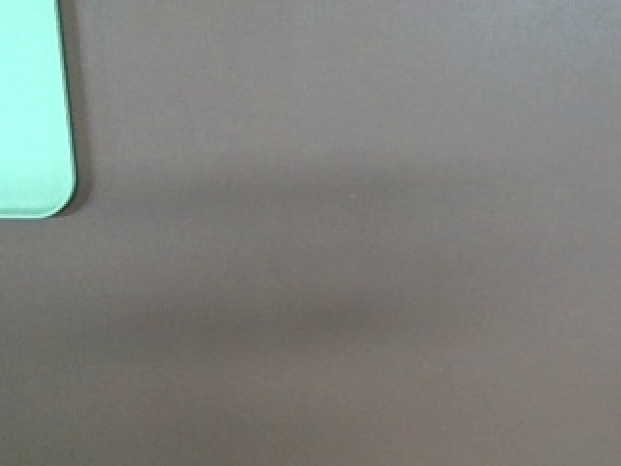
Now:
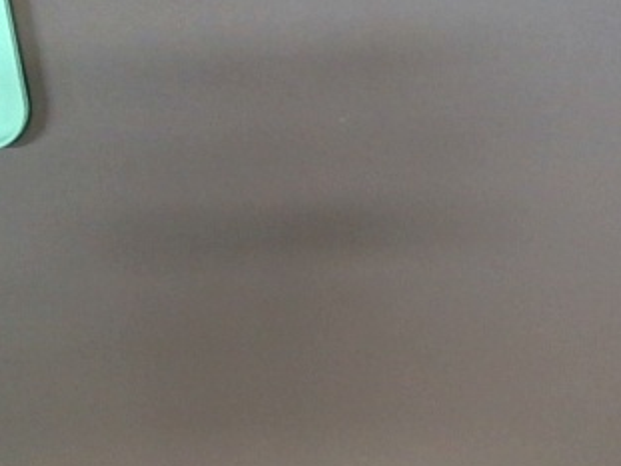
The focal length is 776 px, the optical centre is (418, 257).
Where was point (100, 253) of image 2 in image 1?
[129, 314]
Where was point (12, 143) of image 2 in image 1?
[58, 212]
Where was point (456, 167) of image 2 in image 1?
[454, 238]
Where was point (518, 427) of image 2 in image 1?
out of view
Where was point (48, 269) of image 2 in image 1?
[80, 329]
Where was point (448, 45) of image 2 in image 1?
[448, 131]
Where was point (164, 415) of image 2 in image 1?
out of view
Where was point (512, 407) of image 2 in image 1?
[505, 465]
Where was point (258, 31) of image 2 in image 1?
[282, 117]
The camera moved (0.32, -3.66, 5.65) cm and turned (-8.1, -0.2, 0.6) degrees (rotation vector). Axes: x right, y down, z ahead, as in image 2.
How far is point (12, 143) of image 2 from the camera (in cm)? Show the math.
In image 1: (58, 212)
Lens distortion: small
With the camera's turn undone = (58, 212) rotated by (8.1, 0.2, -0.6) degrees = (54, 104)
Parallax in x = 54 - 12 = 42 px
Pixels from centre = 54 - 418 = -364 px
Depth = (focal length × move right - pixels from centre × move ahead) / parallax = (776 × 0.32 - (-364) × 5.65) / 42 = (248.32 - (-2056.6)) / 42 = 2304.92 / 42 = 54.9 cm
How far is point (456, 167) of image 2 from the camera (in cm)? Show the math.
In image 1: (454, 238)
Lens distortion: small
With the camera's turn undone = (454, 238) rotated by (8.1, 0.2, -0.6) degrees = (456, 127)
Parallax in y = 127 - 167 = -40 px
Pixels from centre = 127 - 257 = -130 px
Depth = (focal length × move down - pixels from centre × move ahead) / parallax = (776 × (-3.66) - (-130) × 5.65) / (-40) = (-2840.16 - (-734.5)) / (-40) = -2105.66 / (-40) = 52.6 cm
